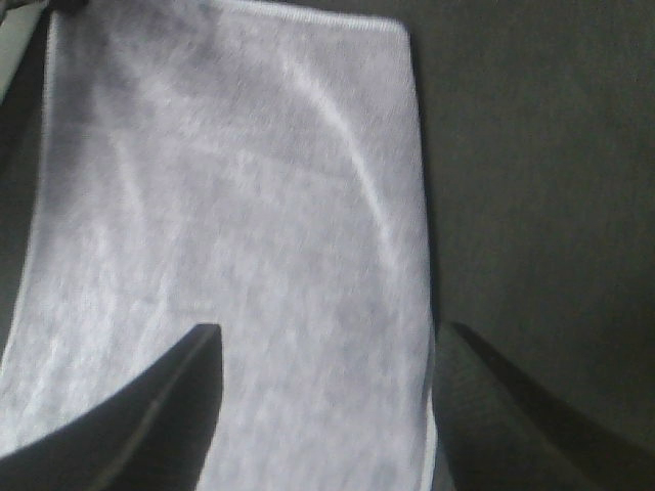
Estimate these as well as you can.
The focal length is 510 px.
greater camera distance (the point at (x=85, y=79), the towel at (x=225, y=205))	point at (x=85, y=79)
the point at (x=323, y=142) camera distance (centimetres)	31.6
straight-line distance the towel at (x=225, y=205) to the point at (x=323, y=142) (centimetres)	7.7
